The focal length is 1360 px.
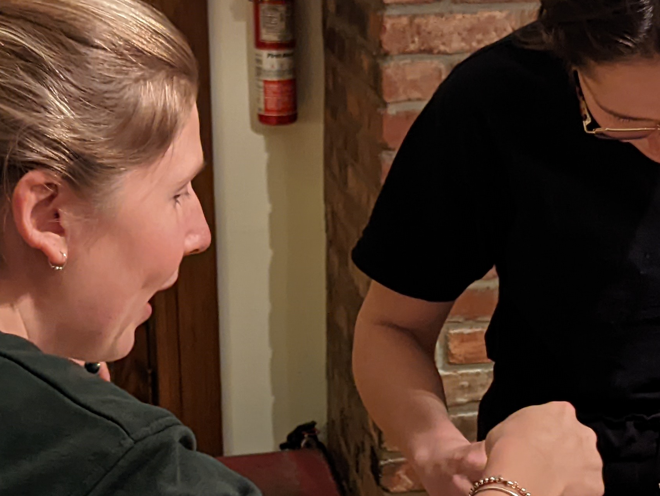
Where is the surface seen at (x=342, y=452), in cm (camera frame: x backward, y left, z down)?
(-280, -3, 42)

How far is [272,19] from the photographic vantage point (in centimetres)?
267

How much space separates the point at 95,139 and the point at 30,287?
116mm

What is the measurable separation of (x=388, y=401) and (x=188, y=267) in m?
1.33

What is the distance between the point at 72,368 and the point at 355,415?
6.15ft

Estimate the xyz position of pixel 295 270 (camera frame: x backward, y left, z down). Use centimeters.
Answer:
(-287, 7, 5)

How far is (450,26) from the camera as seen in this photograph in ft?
7.63

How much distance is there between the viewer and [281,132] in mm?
2805

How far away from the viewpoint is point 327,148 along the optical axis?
277 centimetres

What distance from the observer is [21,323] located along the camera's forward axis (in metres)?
0.98

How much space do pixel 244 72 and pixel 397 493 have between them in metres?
0.90

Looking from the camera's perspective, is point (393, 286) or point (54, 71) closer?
point (54, 71)

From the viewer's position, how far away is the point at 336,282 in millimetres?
2764

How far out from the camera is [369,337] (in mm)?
1603

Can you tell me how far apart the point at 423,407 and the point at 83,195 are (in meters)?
0.65

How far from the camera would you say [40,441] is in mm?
757

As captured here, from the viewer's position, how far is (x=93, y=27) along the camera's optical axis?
977 millimetres

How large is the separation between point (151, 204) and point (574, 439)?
0.39m

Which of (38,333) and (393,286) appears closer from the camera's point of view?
(38,333)

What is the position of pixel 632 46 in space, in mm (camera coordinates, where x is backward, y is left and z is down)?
(-1234, -274, -182)
